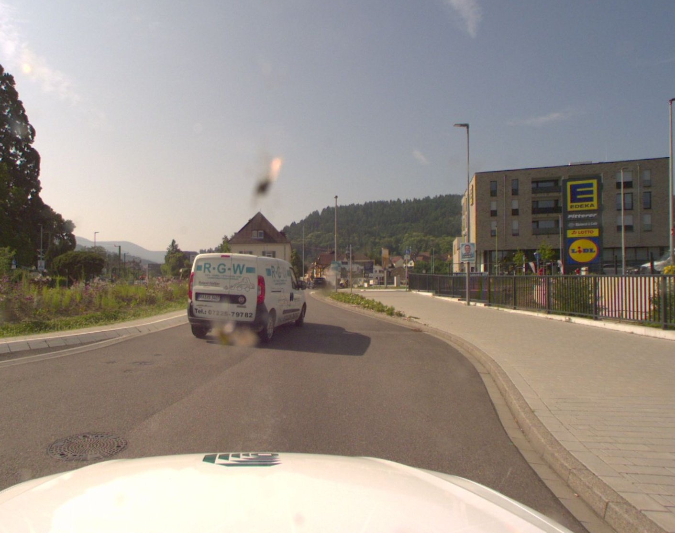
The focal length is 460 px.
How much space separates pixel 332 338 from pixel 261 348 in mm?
2079

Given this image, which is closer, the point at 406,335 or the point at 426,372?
the point at 426,372

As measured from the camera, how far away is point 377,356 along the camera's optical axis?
8.64 m

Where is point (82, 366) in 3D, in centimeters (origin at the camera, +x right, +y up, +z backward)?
(-406, -159, -667)

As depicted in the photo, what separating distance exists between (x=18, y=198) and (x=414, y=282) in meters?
39.8

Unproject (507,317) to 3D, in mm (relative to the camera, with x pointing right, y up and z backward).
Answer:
(4928, -1576, -15644)

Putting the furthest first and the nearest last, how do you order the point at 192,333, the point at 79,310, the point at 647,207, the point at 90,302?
1. the point at 647,207
2. the point at 90,302
3. the point at 79,310
4. the point at 192,333

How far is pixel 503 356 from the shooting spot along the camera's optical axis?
855cm

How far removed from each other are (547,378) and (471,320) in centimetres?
798

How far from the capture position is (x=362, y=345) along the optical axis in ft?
32.2

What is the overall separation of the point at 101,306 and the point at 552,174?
76.8 metres

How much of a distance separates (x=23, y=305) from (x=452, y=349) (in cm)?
1096

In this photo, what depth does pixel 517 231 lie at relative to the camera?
3087 inches

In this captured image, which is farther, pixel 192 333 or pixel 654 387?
pixel 192 333

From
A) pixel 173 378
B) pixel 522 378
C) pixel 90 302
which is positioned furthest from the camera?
pixel 90 302

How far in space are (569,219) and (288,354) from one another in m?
38.3

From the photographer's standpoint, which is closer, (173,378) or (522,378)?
(173,378)

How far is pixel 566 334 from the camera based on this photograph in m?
11.5

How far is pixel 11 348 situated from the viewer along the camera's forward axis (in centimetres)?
725

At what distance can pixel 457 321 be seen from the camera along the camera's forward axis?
14.3 metres

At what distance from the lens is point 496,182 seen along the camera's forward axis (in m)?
83.4

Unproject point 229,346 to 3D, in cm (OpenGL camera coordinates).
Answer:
(-216, -157, -888)

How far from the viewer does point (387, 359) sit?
333 inches
